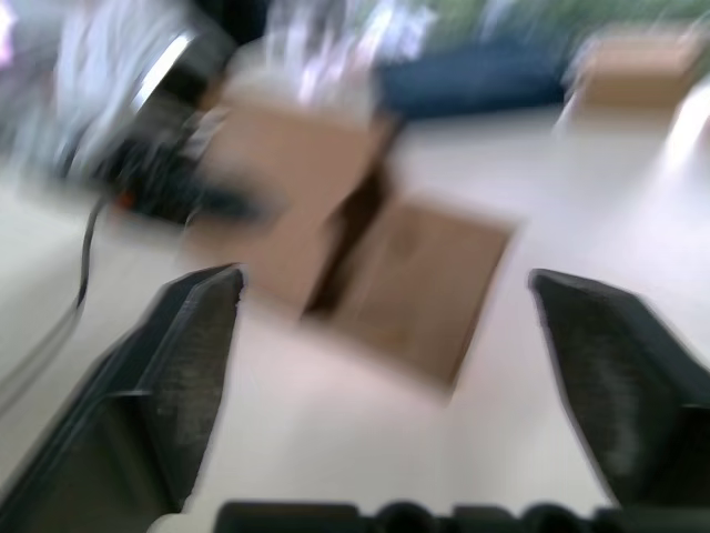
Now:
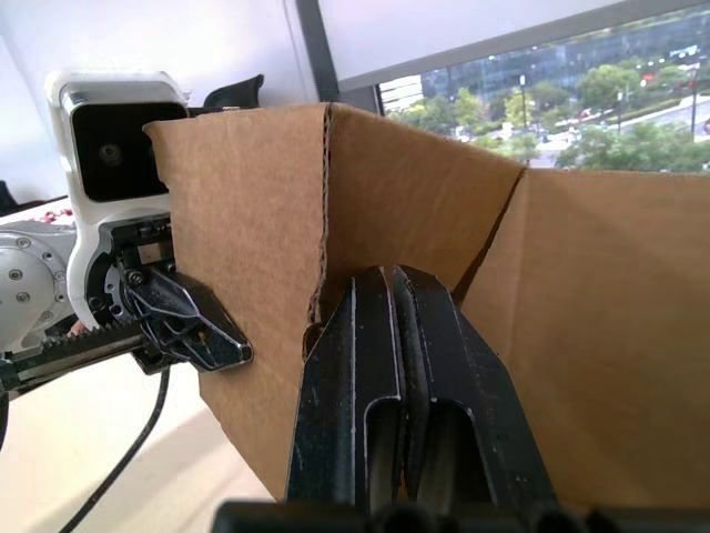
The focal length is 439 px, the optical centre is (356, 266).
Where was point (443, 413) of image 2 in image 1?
on the gripper
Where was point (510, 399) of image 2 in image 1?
on the gripper
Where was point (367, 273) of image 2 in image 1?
on the gripper
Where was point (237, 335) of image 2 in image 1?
moved
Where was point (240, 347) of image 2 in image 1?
moved
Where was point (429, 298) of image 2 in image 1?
on the gripper
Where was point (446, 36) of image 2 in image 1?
out of view
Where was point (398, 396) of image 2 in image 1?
on the gripper
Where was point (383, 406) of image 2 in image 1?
on the gripper
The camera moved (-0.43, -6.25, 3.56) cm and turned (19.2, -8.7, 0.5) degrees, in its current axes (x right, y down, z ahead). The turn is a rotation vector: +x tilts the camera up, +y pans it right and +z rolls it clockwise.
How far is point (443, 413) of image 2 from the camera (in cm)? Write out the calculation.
Match in image 1: it moves with the camera, so can't triangulate
Depth ≈ 6.1 cm
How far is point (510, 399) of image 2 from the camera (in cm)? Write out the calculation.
Match in image 1: it moves with the camera, so can't triangulate
Depth ≈ 6.3 cm
